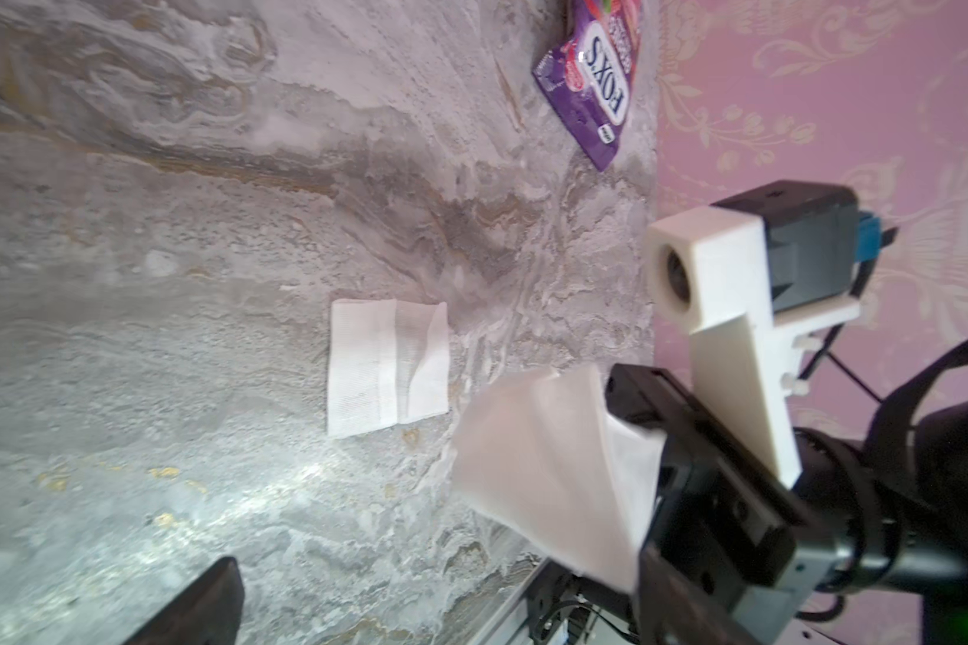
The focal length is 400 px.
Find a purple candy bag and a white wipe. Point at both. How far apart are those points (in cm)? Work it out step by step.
Purple candy bag: pixel (583, 72), depth ≈ 32.6 cm
White wipe: pixel (390, 357), depth ≈ 24.3 cm
Offset across the image ≈ 26.3 cm
Depth offset = 32.6 - 24.3 = 8.3 cm
Distance = sqrt(offset across the image^2 + depth offset^2) = sqrt(26.3^2 + 8.3^2) = 27.6 cm
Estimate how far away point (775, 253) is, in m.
0.111
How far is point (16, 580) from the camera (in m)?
0.142
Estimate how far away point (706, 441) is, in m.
0.149
